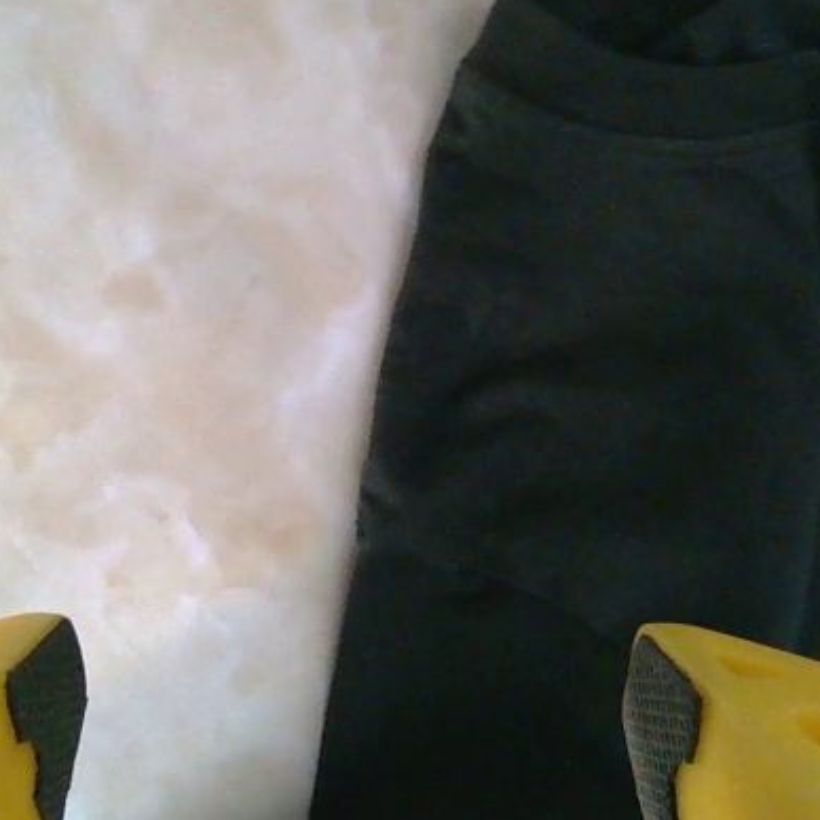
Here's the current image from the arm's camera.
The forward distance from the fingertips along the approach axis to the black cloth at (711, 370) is 5 inches.
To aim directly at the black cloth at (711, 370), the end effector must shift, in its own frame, down.
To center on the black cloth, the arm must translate right.
